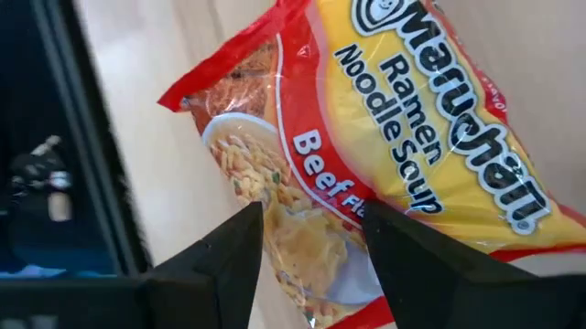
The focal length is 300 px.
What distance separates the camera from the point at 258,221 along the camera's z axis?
0.285 ft

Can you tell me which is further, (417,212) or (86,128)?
(86,128)

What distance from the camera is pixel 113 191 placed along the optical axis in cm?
16.4

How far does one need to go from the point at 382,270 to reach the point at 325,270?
18 mm

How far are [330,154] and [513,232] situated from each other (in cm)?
5.6

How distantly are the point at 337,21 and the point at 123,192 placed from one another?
0.141m

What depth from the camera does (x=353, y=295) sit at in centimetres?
9.8

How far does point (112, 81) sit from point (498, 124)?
6.67 inches

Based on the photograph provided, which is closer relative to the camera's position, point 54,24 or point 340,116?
point 340,116

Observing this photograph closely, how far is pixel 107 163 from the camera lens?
16.2 centimetres

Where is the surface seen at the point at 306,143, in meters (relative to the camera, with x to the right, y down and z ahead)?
(0.005, -0.007, 0.094)

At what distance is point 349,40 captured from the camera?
0.089m

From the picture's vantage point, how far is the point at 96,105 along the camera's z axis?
0.159 meters

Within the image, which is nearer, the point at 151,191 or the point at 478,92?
the point at 478,92

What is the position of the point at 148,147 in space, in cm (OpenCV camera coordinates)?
(-7.3, -0.9, 15.2)

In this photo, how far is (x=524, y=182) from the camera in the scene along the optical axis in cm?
8.1

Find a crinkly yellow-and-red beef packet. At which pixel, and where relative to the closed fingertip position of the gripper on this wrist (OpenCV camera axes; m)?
(385, 137), offset (0.017, -0.027, -0.021)

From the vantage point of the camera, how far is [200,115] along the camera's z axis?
0.105 m
